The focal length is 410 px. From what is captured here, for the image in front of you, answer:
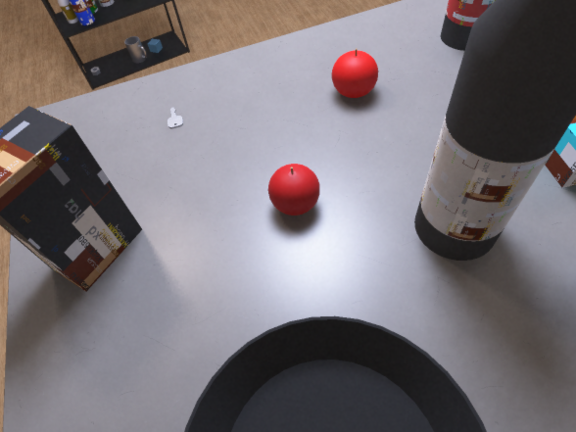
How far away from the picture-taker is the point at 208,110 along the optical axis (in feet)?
2.038

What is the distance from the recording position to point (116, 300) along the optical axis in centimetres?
45.2

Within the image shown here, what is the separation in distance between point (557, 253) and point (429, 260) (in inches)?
5.25

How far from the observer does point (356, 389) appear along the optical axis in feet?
1.237

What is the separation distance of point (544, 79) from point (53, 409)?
1.594 ft

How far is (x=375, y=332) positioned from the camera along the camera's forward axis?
1.209 feet

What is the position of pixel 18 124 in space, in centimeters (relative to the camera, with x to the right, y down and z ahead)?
(-24.3, -8.2, 36.9)

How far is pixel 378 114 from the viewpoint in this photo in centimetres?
58.6

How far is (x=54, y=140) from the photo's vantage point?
1.163 feet

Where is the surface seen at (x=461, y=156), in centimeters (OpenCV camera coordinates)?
(14.2, -4.9, 33.9)

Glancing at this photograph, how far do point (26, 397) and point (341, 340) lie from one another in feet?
1.017

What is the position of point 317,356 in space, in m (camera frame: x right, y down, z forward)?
(0.028, 0.133, 0.393)

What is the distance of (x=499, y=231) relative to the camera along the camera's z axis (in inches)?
16.17

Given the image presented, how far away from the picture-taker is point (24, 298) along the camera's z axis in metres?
0.463

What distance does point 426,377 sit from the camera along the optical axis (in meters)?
0.353
